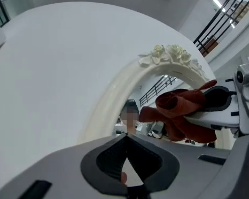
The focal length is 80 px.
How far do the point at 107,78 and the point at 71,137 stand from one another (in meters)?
0.116

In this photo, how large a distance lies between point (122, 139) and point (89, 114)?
6.3 centimetres

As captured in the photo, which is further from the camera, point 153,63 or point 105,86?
point 153,63

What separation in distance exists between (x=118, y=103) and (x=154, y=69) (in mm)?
128

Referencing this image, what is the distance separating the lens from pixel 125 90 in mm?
142

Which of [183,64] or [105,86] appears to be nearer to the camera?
[105,86]

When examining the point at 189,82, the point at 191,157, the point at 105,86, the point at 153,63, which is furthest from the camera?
the point at 189,82

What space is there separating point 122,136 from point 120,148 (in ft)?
0.052

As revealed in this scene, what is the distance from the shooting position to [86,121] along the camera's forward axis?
115mm

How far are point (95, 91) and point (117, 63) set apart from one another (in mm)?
77

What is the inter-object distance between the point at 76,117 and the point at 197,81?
37.2cm

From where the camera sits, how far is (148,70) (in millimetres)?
171

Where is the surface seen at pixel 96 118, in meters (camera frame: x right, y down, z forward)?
(-0.042, 0.029, 0.118)

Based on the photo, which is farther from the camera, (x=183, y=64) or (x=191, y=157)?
(x=183, y=64)

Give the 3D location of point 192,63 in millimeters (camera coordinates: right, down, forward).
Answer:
(233, -121, 212)

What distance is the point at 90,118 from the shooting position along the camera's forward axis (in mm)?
117

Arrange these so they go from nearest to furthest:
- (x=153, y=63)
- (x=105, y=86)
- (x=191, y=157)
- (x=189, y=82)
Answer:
(x=191, y=157), (x=105, y=86), (x=153, y=63), (x=189, y=82)

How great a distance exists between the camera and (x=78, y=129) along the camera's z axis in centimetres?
10.9

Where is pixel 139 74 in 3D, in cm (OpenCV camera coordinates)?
(3.2, -5.2, 16.1)

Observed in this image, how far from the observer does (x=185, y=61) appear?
207 mm

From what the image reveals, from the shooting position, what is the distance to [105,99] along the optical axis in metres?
0.130

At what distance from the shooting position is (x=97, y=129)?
11.3 cm

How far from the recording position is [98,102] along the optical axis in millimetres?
127
